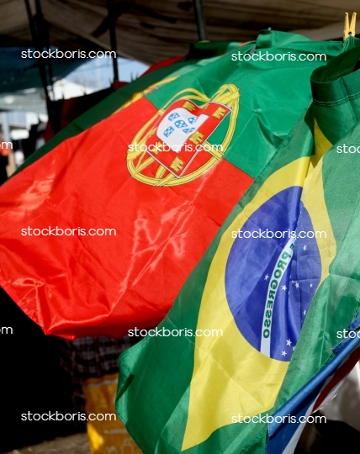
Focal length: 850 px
the yellow plastic bag z-depth = 281 cm
camera-to-clothespin near (349, 28) distance = 208 cm
